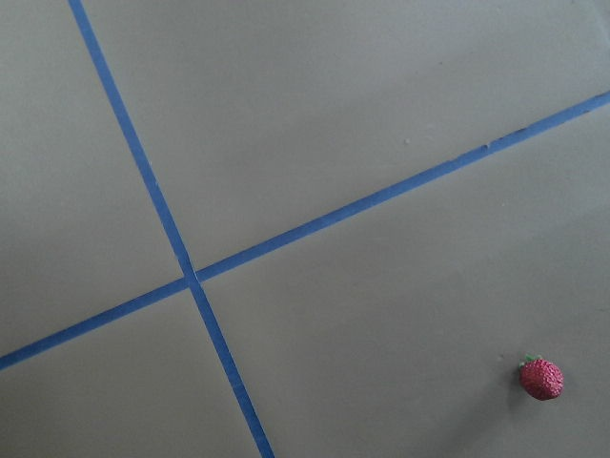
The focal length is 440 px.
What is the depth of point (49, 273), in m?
0.363
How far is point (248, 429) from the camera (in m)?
0.360
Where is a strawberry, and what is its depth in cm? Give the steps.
Pixel: (540, 377)
Opposite edges: (532, 395), (549, 362)
Size in the image = sqrt((549 - 532)^2 + (395 - 362)^2) = 37 px
Physical size ≈ 2.9 cm
Distance from the camera = focal length * physical size / size in the image = 440 * 2.9 / 37 = 34.5 cm
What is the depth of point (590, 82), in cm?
37.1
